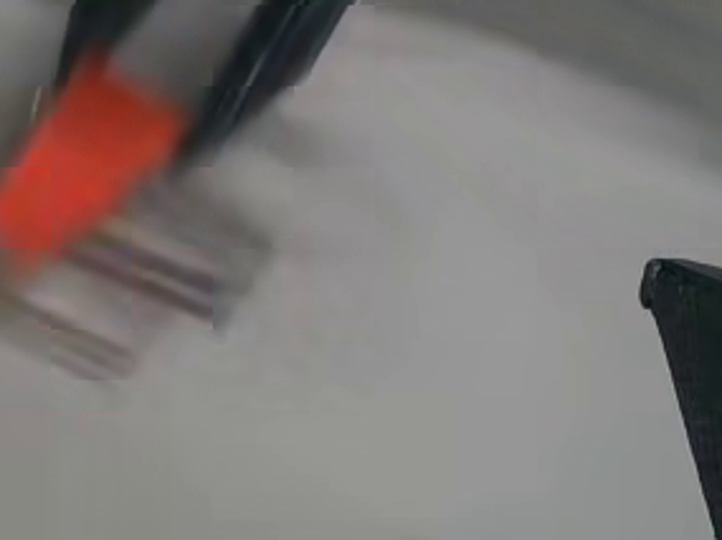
- pixel (97, 333)/pixel (670, 287) farther from lens: pixel (97, 333)
- pixel (115, 444) ↔ the holder at (72, 160) distance: 5.9 cm
- the holder at (72, 160) depth value: 20.2 cm
- lens-to-pixel (563, 8) distance: 30.1 cm
- pixel (272, 368) to pixel (563, 8) dist: 15.3 cm
- pixel (115, 444) depth (from camera): 19.4 cm
- viewer distance to pixel (713, 429): 9.6 cm
- pixel (229, 226) distance from lens: 23.2 cm
